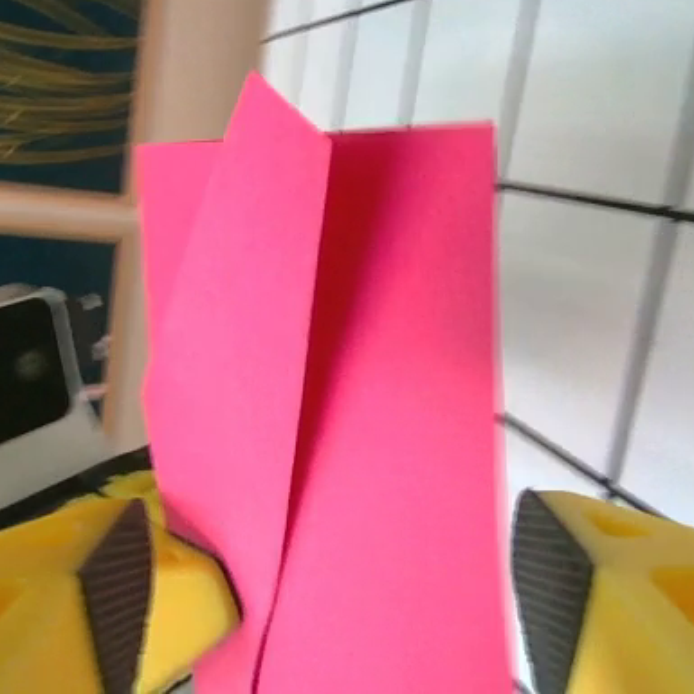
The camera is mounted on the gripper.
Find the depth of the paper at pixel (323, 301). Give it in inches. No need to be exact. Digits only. 5
